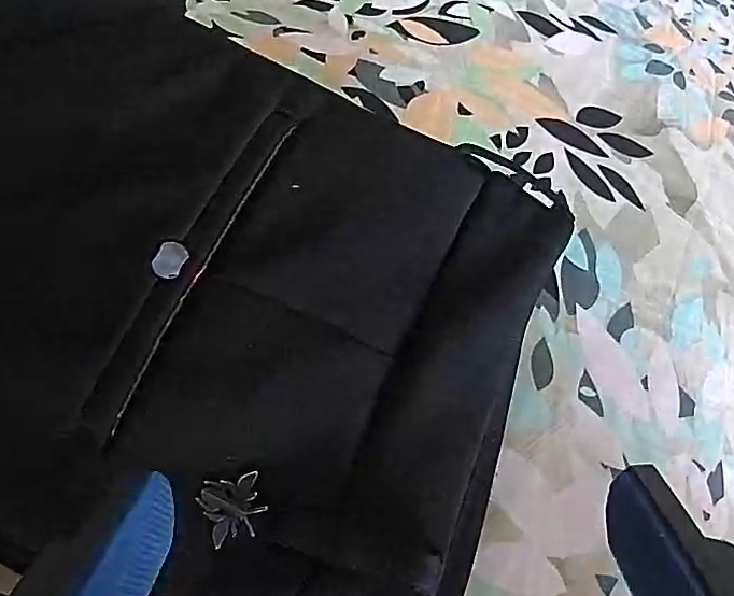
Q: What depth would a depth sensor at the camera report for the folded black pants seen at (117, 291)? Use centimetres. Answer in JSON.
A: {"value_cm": 19.1}
